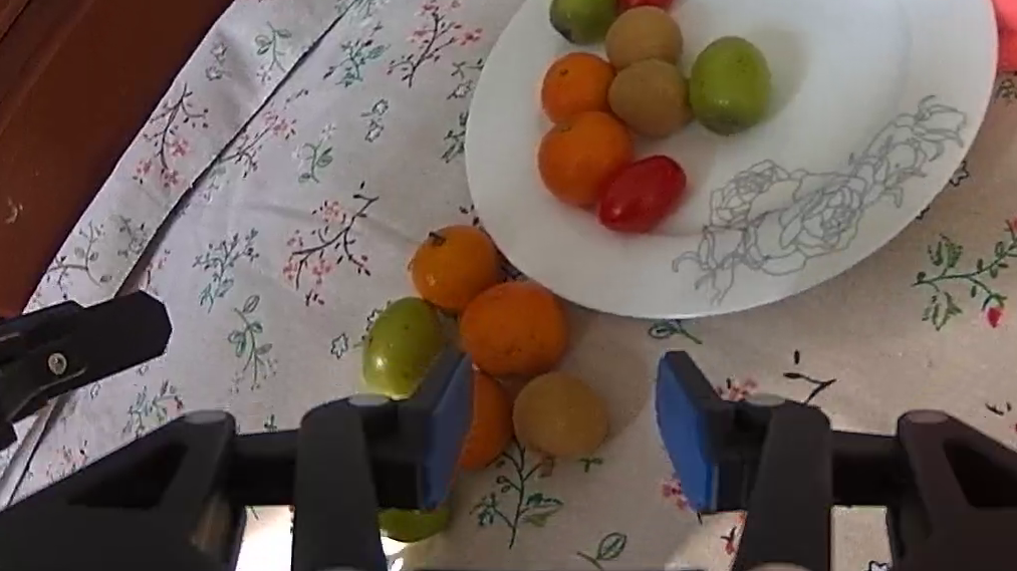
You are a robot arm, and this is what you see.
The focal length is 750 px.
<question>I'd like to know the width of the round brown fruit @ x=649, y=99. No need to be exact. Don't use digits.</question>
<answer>One inch</answer>
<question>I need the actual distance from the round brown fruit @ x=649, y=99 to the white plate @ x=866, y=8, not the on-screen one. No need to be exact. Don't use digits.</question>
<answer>Four inches</answer>
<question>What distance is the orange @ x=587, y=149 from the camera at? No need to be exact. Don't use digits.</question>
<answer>Ten inches</answer>
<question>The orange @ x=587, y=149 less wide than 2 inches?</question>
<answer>Yes</answer>
